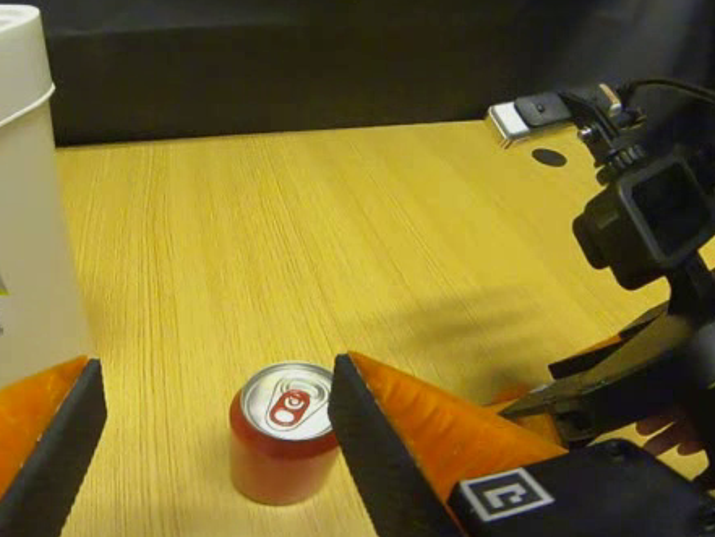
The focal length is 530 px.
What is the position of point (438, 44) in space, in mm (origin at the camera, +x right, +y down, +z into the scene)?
(120, -320, 618)

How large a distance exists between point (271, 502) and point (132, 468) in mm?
88

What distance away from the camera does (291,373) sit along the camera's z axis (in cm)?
24.3

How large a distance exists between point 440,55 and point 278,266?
0.403 meters

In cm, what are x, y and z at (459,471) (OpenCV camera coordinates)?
(2.4, 4.9, 10.1)

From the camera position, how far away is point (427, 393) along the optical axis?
13.4 cm

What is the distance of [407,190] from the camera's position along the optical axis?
57.3 cm

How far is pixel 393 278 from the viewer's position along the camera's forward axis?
459 mm

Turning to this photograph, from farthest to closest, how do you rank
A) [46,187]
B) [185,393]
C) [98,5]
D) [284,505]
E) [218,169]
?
[218,169], [98,5], [185,393], [284,505], [46,187]

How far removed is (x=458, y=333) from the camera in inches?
16.37

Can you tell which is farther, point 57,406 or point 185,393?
point 185,393

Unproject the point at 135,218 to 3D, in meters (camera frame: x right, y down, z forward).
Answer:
(-0.218, -0.052, 0.477)

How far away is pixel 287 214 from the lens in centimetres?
51.5

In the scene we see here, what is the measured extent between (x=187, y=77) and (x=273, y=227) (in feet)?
0.774

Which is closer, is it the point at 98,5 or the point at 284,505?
the point at 284,505

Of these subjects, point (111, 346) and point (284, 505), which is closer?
point (284, 505)

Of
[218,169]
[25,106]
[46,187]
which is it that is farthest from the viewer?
[218,169]

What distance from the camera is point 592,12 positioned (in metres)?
0.664

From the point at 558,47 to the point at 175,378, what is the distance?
71.4 centimetres

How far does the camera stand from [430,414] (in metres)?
0.125

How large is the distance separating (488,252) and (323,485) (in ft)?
0.990

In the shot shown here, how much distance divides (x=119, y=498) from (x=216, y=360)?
0.448 feet

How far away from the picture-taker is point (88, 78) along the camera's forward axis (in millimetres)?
491
